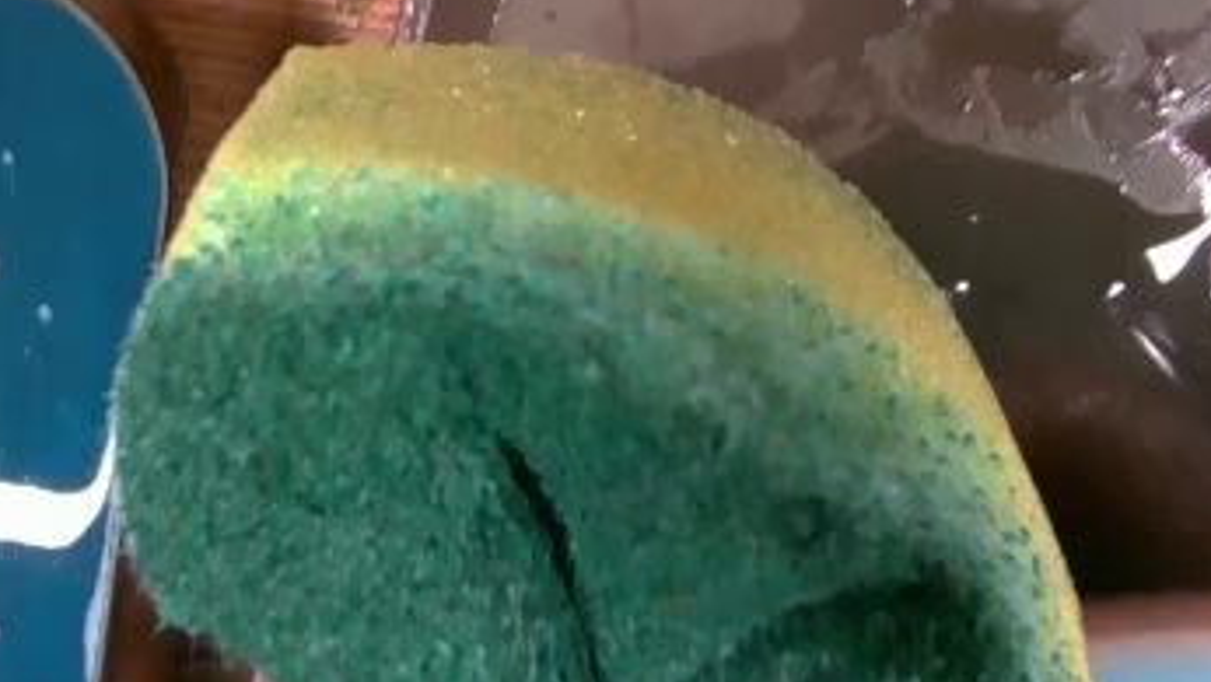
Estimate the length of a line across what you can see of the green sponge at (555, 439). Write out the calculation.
Physical size ≈ 5.0 cm
Edges: (120, 479), (991, 400)
Size in the image = sqrt((991 - 120)^2 + (479 - 400)^2) = 875 px
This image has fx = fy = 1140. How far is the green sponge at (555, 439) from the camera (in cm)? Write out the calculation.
Distance from the camera = focal length * physical size / size in the image = 1140 * 5.0 / 875 = 6.5 cm
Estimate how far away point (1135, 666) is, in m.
0.152
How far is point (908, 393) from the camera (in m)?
0.061
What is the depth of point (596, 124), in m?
0.068
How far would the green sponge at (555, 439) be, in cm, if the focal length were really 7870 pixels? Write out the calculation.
Distance from the camera = focal length * physical size / size in the image = 7870 * 5.0 / 875 = 45.0 cm
